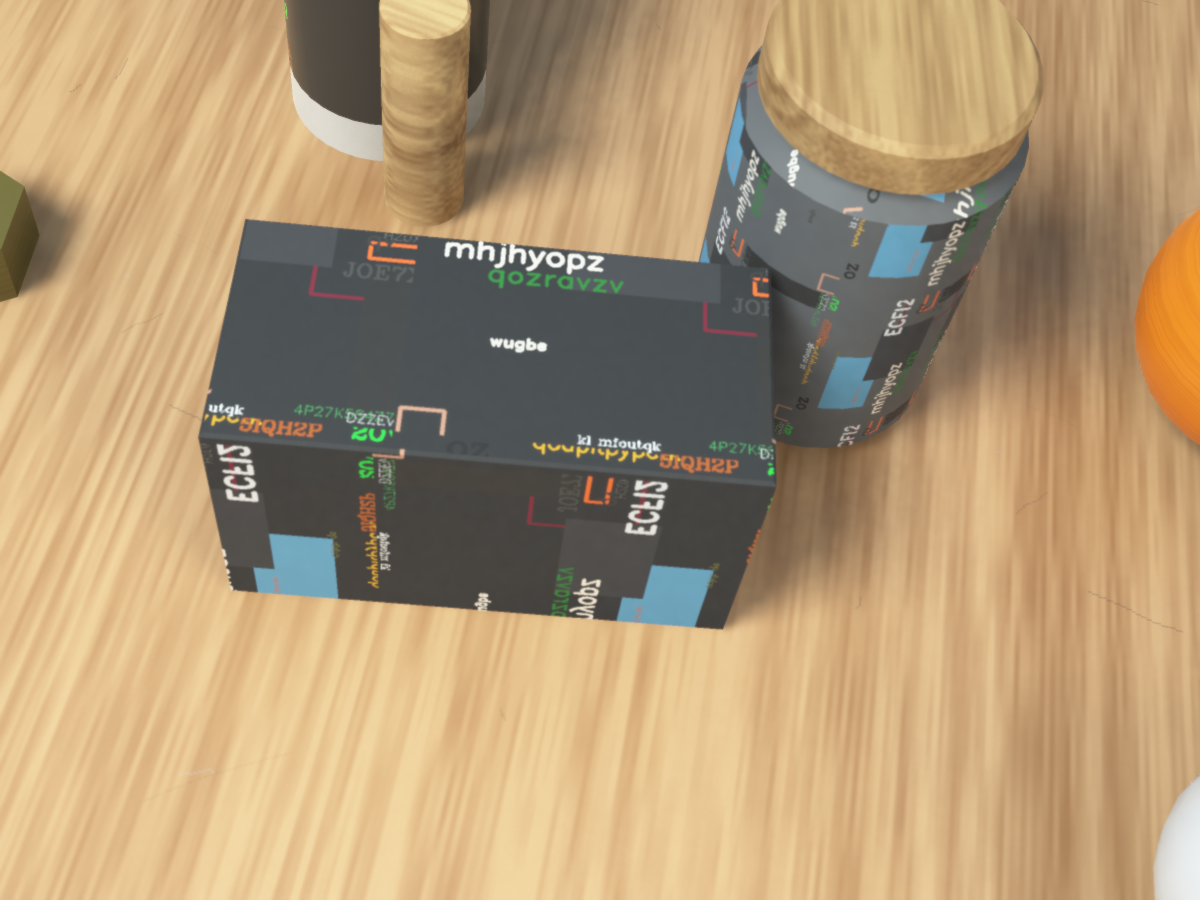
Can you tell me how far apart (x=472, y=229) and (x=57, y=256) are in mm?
116

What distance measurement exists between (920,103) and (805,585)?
0.128 m

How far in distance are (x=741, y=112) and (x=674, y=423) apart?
0.245 feet

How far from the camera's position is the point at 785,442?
0.412m

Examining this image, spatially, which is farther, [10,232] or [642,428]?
[10,232]

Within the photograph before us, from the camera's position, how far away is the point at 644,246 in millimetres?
453

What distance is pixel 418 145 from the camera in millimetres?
420

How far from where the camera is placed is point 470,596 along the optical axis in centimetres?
37.7

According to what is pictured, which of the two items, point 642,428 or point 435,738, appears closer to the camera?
point 642,428

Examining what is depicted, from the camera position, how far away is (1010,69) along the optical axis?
33.9cm

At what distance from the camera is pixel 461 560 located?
362mm

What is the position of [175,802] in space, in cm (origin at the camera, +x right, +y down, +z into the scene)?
(-9.6, 8.0, 35.0)

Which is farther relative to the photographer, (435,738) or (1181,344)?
(1181,344)

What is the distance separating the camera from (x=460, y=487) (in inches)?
13.16

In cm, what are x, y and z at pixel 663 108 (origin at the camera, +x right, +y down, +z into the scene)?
(2.0, -10.7, 48.4)

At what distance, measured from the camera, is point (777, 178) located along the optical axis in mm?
343

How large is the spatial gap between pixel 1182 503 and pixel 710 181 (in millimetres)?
165

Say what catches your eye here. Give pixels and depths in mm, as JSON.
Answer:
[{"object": "cylinder", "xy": [424, 107], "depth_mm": 408}]
